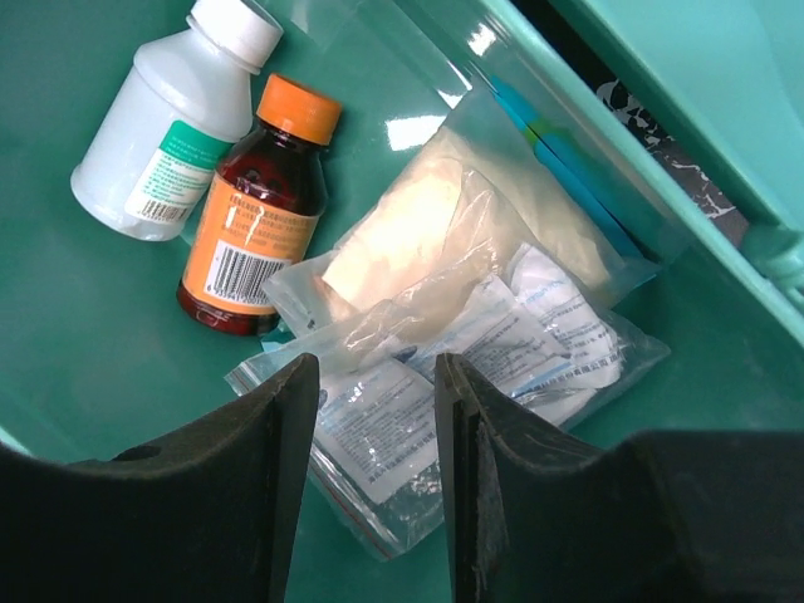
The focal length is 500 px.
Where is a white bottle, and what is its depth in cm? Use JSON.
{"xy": [180, 112], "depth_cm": 17.5}
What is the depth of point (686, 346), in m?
0.145
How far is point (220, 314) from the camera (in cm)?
19.5
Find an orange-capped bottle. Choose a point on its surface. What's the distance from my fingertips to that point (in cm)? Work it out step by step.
Where the fingertips would meet: pixel (376, 362), depth ≈ 14.9 cm
Orange-capped bottle: pixel (266, 201), depth ≈ 17.9 cm
Forward = object depth − fingertip depth = 17.9 − 14.9 = 3.0 cm
Right of the fingertips ≈ -4.1 cm
Down from the fingertips ≈ -5.5 cm
Straight-line distance = √(forward² + right² + down²) = √(3.0² + (-4.1)² + (-5.5)²) = 7.5 cm
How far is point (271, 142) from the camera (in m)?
0.180
